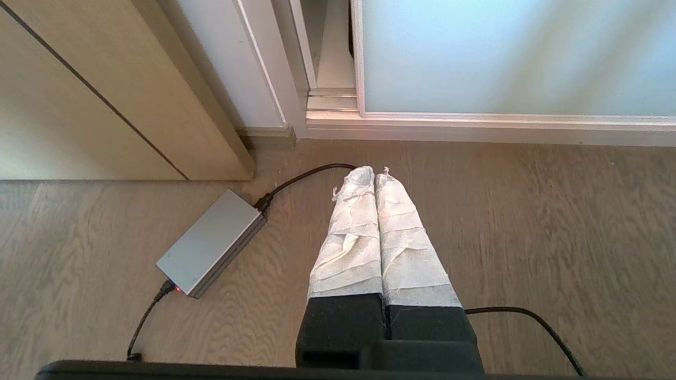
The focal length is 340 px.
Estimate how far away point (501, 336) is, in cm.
65.5
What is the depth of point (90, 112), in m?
0.582
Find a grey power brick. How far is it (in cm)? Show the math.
Pixel: (211, 244)
Edge pixels: (174, 284), (248, 203)
Size in pixels = sqrt((248 - 174)^2 + (284 - 203)^2) = 110 px
Physical size: about 21.9 cm
Distance = focal length * physical size / size in pixels = 340 * 21.9 / 110 = 67.7 cm
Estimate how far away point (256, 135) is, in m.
0.821
